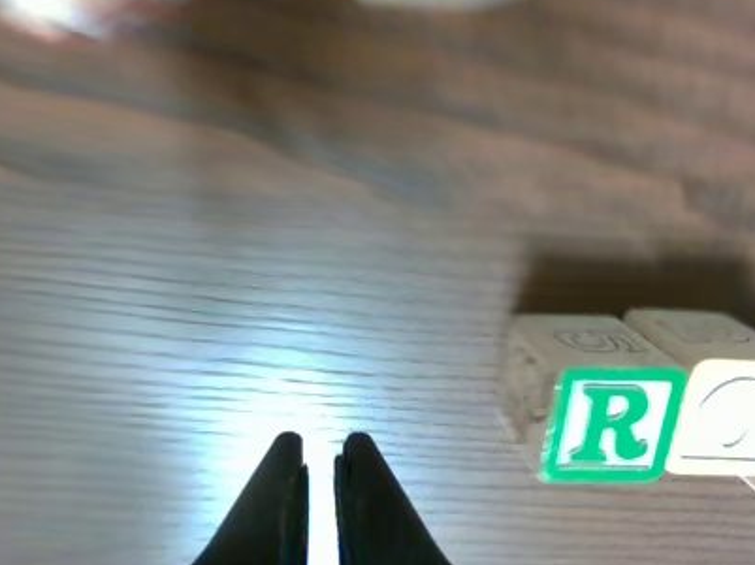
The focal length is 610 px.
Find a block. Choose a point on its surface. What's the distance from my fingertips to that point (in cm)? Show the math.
Where the fingertips would meet: pixel (311, 467), depth: about 9.5 cm
Block: pixel (750, 385), depth: about 13.8 cm
Forward = object depth - fingertip depth = 13.8 - 9.5 = 4.3 cm
Right of the fingertips: about 10.0 cm
Down from the fingertips: about -0.3 cm
Total distance = sqrt(forward^2 + right^2 + down^2) = sqrt(4.3^2 + 10.0^2 + (-0.3)^2) = 10.9 cm
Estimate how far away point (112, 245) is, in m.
0.150
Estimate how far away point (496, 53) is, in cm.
14.3
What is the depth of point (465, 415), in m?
0.171
